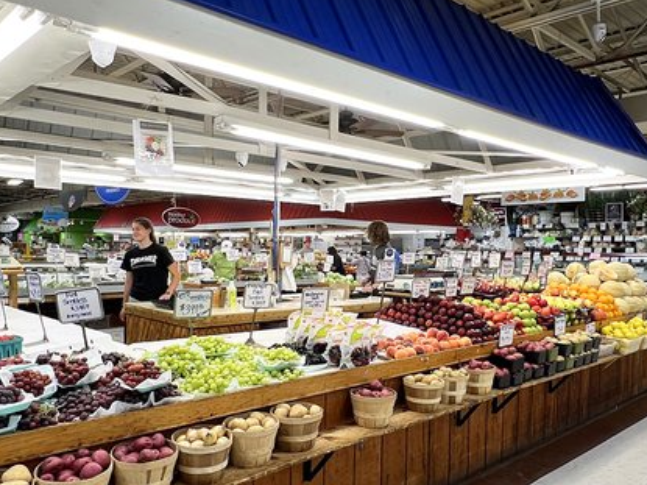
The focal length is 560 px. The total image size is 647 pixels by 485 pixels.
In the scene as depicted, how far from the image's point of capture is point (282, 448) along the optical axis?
295 cm

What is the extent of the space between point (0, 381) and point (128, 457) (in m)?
0.73

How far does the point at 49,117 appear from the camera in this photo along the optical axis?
499 centimetres

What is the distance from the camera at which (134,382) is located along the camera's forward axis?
2.59 m

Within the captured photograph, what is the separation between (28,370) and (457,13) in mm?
3587

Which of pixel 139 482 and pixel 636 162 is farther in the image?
pixel 636 162

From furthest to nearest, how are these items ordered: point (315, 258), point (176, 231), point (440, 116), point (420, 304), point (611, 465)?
point (176, 231) > point (315, 258) > point (420, 304) > point (611, 465) > point (440, 116)

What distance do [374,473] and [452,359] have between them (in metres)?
1.07

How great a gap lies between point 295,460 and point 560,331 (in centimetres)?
344

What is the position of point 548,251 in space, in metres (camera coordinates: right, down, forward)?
(7.13, 0.31, 17.38)

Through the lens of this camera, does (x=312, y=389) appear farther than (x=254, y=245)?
No

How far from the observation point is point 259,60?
256 cm

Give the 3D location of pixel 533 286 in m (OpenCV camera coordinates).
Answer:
(2.72, 0.57, 7.07)

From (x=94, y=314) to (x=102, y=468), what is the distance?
115 cm

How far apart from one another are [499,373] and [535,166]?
2.83 m

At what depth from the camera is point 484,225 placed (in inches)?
696

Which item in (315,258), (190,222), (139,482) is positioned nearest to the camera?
(139,482)

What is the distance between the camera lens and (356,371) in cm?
345

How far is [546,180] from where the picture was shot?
6.41 metres

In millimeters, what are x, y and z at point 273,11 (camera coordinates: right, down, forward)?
(-219, -1045, 2628)

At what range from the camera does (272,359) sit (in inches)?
131

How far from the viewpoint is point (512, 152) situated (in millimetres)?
5654

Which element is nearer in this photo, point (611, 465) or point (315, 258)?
point (611, 465)
